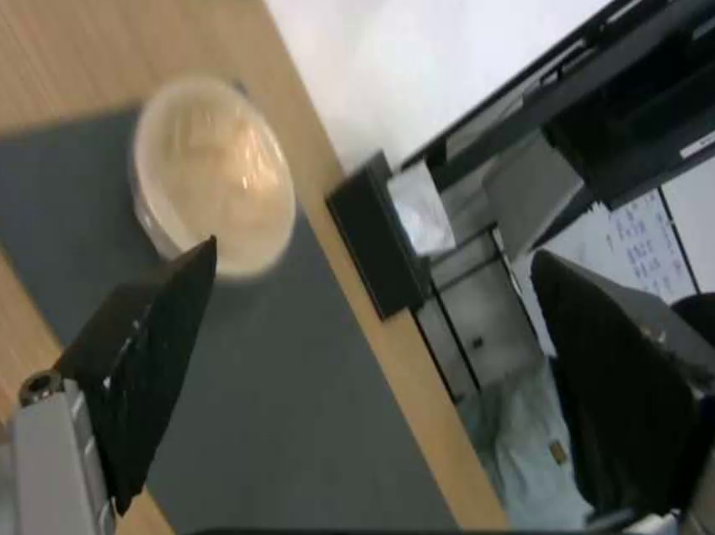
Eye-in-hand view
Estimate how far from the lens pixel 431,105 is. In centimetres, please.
76.8 centimeters.

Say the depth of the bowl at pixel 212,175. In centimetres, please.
42.1 centimeters.

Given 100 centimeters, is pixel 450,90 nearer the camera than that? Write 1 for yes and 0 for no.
1

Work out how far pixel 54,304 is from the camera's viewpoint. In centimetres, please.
25.9 centimeters.

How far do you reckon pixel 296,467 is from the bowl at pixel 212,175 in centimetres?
24.2 centimeters.

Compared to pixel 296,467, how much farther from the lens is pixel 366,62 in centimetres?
34.7 centimeters.

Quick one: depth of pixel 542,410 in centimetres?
123.2 centimeters.

